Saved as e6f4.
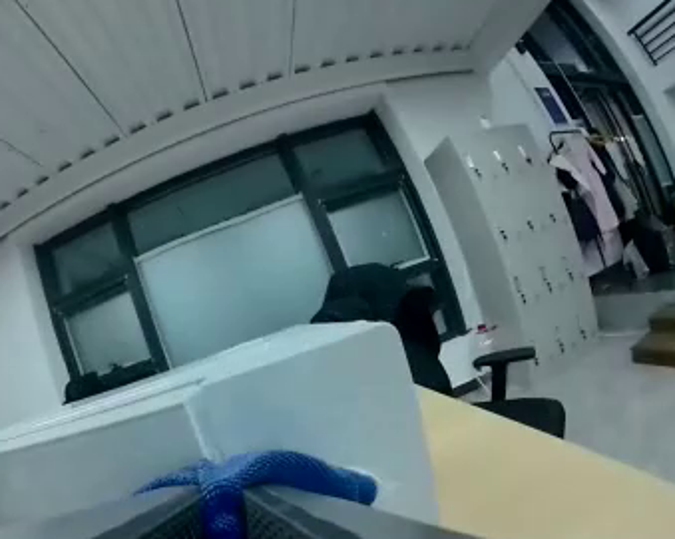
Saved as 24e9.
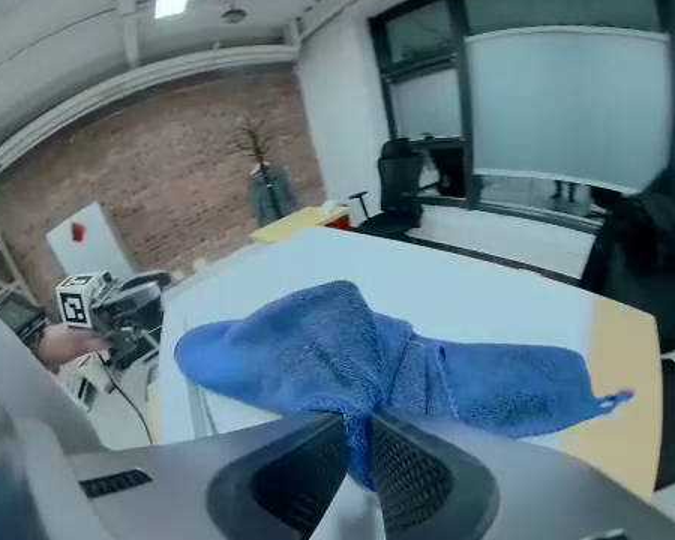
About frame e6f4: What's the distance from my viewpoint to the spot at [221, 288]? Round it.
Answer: 2.5m
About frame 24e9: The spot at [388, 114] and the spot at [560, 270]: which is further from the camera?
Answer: the spot at [388, 114]
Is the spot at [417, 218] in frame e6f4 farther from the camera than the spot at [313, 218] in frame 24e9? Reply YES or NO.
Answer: YES
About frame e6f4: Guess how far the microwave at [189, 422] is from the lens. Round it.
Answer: 0.1m
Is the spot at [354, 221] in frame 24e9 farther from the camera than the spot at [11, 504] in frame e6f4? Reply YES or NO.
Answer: YES
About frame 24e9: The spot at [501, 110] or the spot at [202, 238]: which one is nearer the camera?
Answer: the spot at [501, 110]
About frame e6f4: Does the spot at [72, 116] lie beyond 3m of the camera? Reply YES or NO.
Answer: NO
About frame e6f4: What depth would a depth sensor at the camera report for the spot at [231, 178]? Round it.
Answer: 2.8m
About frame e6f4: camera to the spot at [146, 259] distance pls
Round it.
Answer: 2.4m
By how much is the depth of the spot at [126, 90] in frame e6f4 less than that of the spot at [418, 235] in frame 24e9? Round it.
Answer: 0.8m
